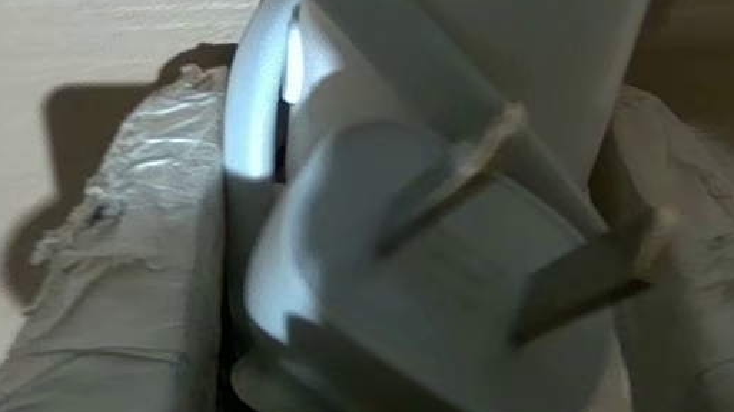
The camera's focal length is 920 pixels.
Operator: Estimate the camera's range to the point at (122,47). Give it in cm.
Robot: 12.4 centimetres, roughly.
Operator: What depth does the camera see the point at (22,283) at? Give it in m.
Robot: Depth: 0.142 metres.
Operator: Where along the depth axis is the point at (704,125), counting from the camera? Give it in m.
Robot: Roughly 0.140 metres.
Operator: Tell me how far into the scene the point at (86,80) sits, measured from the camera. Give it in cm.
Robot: It's about 12.6 centimetres away.
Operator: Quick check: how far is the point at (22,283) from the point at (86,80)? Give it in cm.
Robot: About 3.7 centimetres apart.
